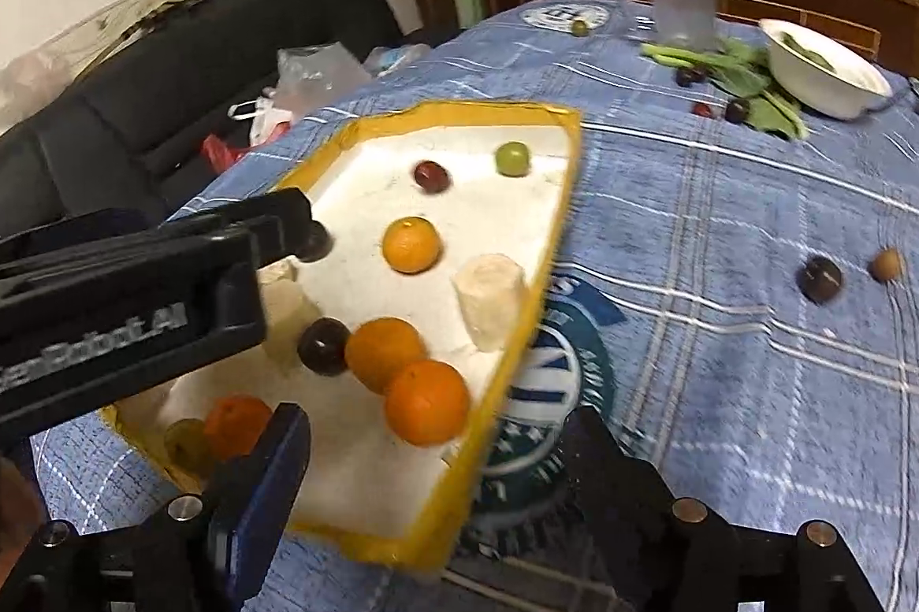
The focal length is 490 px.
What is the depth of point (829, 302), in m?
0.20
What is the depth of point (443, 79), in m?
0.47
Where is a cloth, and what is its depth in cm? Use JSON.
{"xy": [802, 432], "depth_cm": 16.0}
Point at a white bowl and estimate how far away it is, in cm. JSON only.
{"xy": [811, 88], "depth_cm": 31.6}
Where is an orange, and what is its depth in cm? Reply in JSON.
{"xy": [426, 397], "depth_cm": 18.5}
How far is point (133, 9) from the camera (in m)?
0.91
